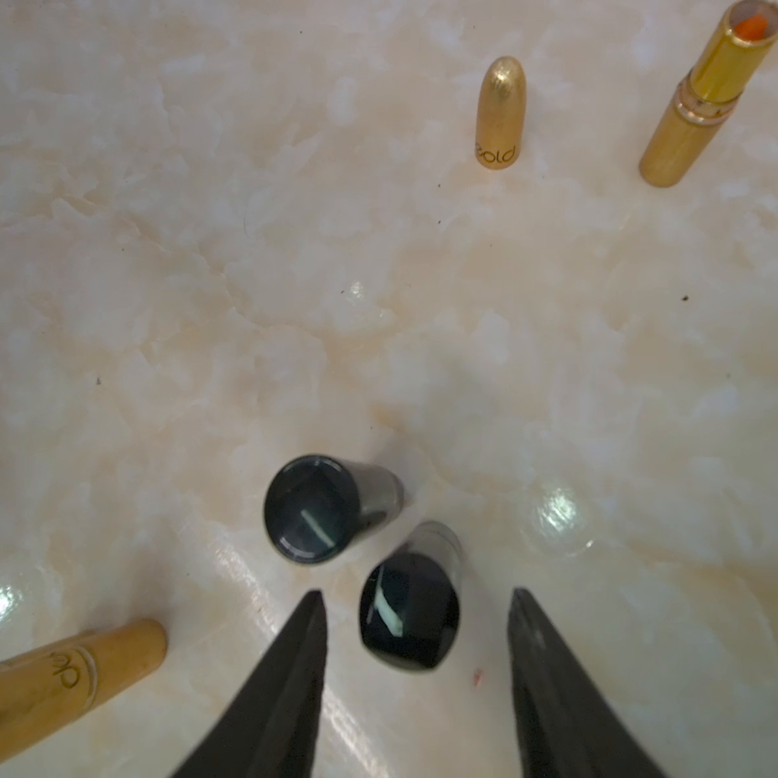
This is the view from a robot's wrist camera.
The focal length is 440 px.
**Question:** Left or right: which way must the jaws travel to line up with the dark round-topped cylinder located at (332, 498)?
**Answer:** left

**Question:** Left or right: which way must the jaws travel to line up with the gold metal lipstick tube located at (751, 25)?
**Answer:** right

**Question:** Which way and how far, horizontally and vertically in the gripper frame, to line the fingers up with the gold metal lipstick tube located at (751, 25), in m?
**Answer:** right by 0.094 meters; up by 0.115 meters

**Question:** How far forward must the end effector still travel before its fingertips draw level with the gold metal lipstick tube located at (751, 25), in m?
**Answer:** 0.089 meters

